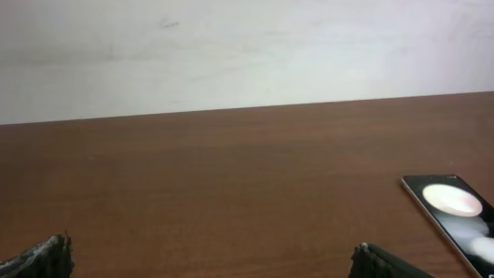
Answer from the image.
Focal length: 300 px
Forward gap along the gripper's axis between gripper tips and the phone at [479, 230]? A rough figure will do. approx. 17 cm
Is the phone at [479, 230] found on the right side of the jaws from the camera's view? yep
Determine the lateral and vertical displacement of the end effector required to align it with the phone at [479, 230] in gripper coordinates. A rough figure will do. right 27 cm, down 14 cm
